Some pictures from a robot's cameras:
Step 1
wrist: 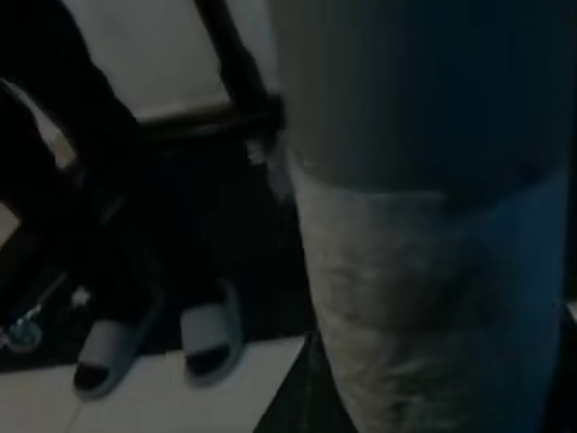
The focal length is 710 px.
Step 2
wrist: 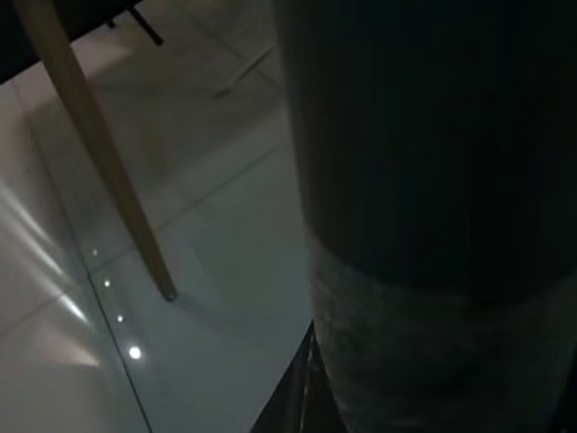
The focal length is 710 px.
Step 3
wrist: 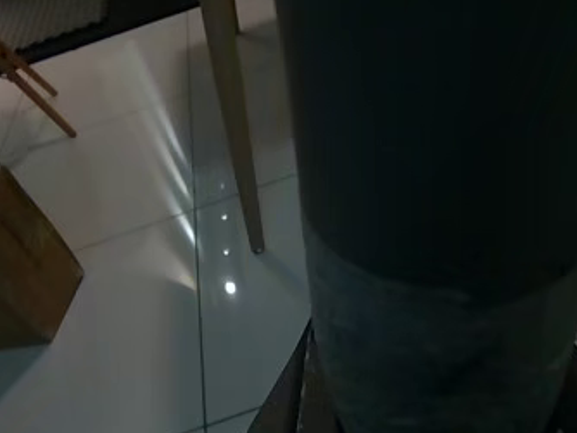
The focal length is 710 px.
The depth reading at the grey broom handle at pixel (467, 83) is 50 mm.
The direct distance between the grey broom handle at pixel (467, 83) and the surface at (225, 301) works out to 1202 mm.
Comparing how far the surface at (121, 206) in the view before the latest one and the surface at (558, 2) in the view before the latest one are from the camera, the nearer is the surface at (558, 2) in the view before the latest one.
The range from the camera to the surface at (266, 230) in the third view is 1345 mm.
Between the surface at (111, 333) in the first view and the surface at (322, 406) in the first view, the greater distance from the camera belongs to the surface at (111, 333) in the first view.
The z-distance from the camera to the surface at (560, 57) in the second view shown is 49 mm.
